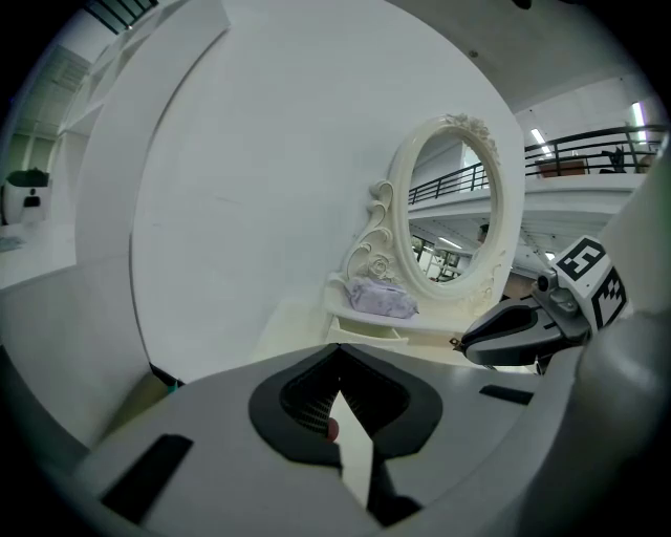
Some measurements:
How far is the surface at (237, 154) to the surface at (456, 328)? 32.4 inches
depth from camera for the surface at (358, 243) 16.5 inches
How far is the surface at (312, 249) from where the picture was taken? 17.4 inches
Checking: how far is the surface at (312, 249) from the surface at (454, 295)? 19.8 inches
What's farther from the viewpoint: the surface at (454, 295) or the surface at (237, 154)? The surface at (454, 295)
What's the depth of the surface at (274, 217) in this frame? 16.2 inches
does the surface at (415, 145) sit further than 7 inches away from the lens Yes
Compute the depth of the surface at (456, 328) in camera coordinates. 15.4 inches
